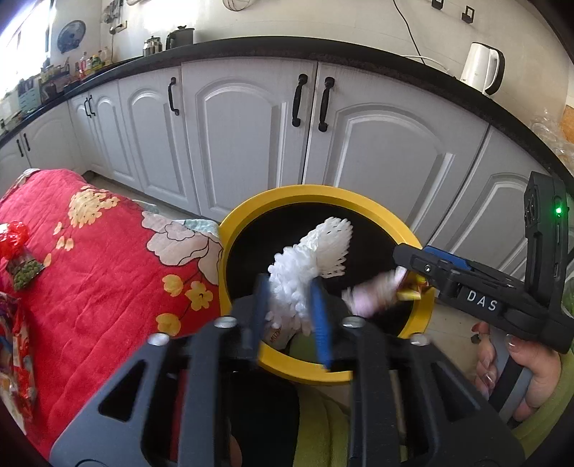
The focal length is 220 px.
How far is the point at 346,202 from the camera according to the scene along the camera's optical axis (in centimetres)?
32.6

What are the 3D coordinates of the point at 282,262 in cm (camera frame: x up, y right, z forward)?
(-1.9, -0.3, 12.3)

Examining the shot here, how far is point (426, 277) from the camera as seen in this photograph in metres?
0.139

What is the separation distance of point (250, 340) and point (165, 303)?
0.095 metres

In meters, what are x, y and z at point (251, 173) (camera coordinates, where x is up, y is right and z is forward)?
(0.158, -0.101, 0.618)

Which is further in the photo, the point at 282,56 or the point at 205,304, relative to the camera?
the point at 282,56

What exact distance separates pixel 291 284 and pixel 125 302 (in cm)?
12.3

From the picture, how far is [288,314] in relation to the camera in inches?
4.44

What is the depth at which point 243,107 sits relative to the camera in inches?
19.13

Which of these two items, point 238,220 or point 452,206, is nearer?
point 238,220

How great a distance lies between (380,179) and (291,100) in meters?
0.276

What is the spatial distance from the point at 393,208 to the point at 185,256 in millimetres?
500

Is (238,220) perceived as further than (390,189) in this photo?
No

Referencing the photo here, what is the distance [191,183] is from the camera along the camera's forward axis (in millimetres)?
749

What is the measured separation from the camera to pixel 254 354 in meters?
0.068

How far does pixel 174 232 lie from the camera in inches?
7.10

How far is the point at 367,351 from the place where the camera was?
0.061 metres

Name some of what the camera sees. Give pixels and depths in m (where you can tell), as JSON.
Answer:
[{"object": "floor before white cabinets", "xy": [172, 204], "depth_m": 0.902}, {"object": "white foam net", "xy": [305, 266]}, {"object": "red floral cloth", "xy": [89, 272]}]
